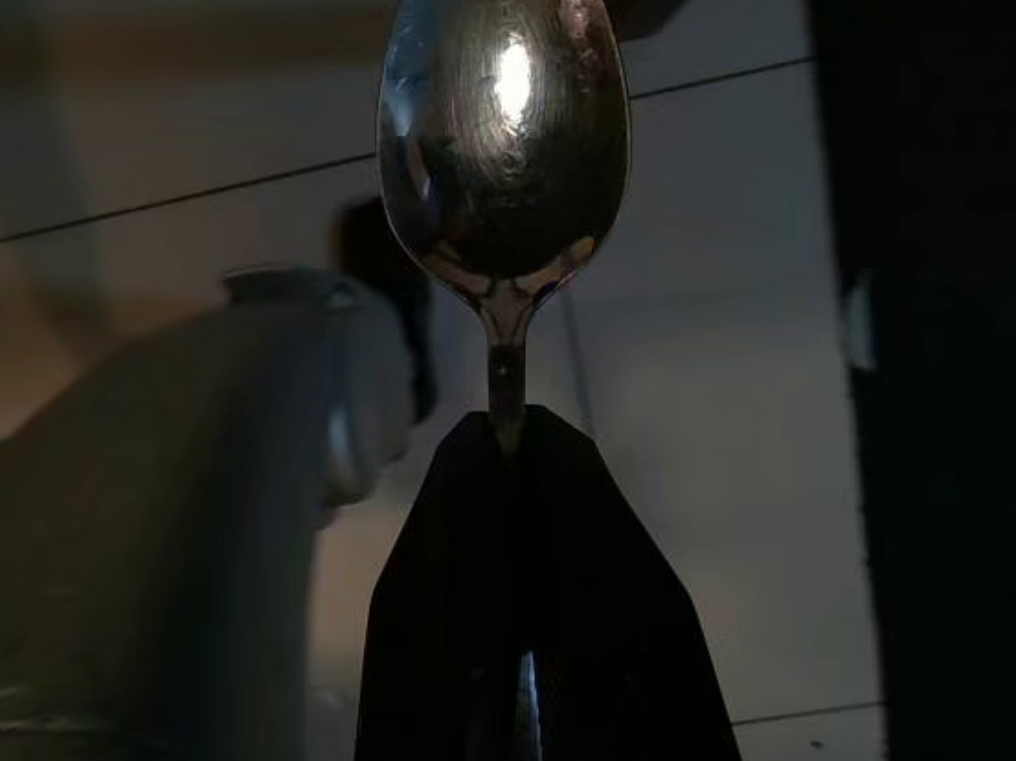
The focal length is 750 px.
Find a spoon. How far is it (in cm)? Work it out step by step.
Location: (504, 94)
Edges: (381, 185), (623, 185)
Size in pixels = 623 - 381 = 242 px
True size ~ 3.6 cm
Depth = focal length * true size / size in pixels = 750 * 3.6 / 242 = 11.2 cm
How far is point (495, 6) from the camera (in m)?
0.10
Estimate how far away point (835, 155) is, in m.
0.58
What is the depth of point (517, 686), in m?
0.07
